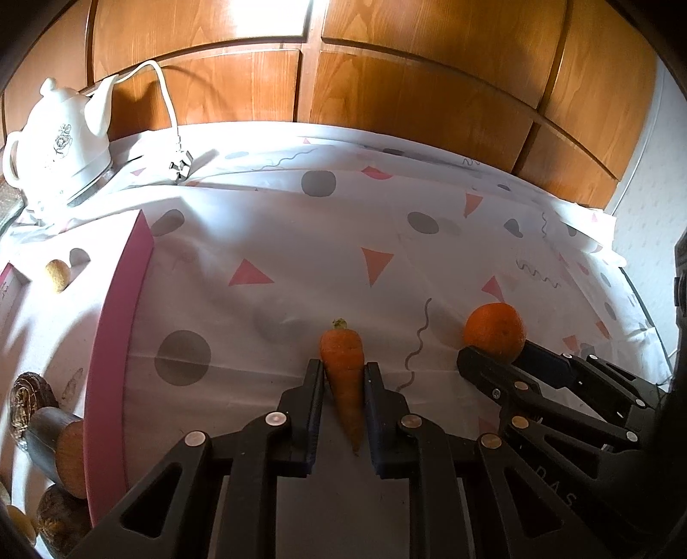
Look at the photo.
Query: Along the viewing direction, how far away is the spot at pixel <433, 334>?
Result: 14.8 centimeters
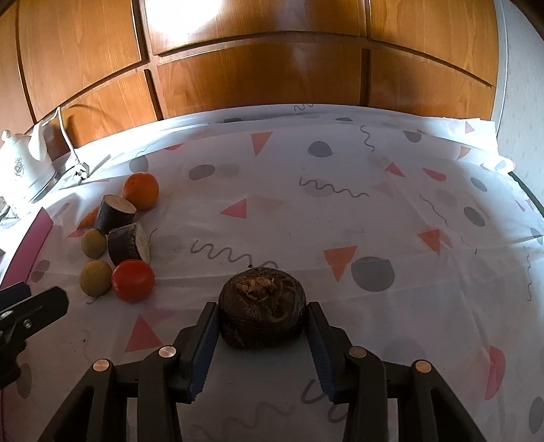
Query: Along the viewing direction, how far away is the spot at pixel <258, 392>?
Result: 8.7 centimeters
